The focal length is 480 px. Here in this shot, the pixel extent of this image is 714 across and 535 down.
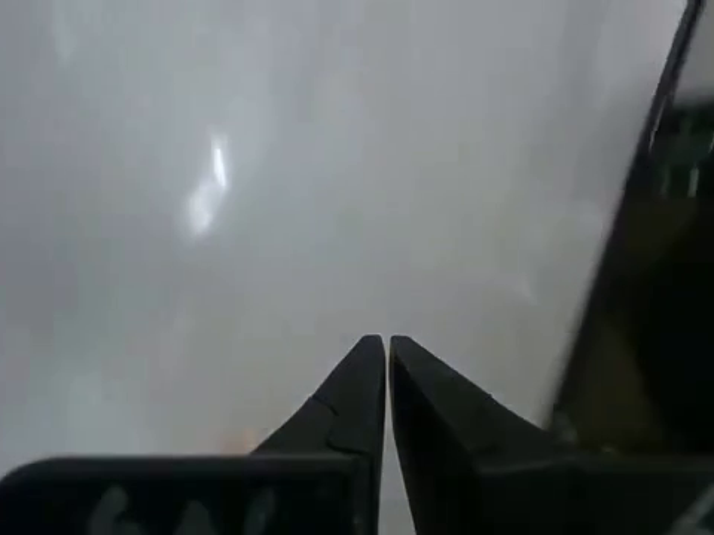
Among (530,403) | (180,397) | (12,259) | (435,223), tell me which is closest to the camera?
(12,259)

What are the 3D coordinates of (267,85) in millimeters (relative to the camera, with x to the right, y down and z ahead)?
(-47, -94, 248)

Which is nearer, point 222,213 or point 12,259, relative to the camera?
point 12,259

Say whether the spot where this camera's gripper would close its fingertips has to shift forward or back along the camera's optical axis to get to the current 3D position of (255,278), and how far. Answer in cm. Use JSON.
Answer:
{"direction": "forward", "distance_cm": 14.1}

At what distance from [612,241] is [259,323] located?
28.5 centimetres

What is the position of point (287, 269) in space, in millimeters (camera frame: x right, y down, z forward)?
(-37, 1, 258)

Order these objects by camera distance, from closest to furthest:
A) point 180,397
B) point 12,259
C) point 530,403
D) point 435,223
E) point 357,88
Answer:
point 12,259 < point 180,397 < point 357,88 < point 435,223 < point 530,403

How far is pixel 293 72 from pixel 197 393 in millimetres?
174

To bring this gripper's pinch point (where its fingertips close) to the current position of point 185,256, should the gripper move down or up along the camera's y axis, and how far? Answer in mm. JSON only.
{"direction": "up", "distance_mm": 26}

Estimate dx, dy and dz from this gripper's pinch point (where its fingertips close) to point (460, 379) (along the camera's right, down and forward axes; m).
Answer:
(0.010, -0.001, -0.028)

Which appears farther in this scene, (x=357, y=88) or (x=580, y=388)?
(x=580, y=388)

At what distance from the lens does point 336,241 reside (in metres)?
0.271

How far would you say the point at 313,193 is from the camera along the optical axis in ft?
0.862

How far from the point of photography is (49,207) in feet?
0.677

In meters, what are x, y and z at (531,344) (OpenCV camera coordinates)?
(0.123, 0.054, 0.343)

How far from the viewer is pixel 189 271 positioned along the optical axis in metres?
0.235

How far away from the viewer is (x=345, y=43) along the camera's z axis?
26.8 cm

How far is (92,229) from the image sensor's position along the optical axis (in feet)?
0.704

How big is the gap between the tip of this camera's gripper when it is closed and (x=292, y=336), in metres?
0.158

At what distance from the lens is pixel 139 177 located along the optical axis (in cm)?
22.3

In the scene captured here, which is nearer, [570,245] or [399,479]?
[399,479]

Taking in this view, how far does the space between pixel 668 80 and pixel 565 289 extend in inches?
7.88

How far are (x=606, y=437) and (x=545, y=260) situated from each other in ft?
0.526

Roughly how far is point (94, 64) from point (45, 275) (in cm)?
9.7

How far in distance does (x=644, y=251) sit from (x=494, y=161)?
16.7 centimetres

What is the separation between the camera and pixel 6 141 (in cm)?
19.8

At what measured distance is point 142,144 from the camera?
22.3cm
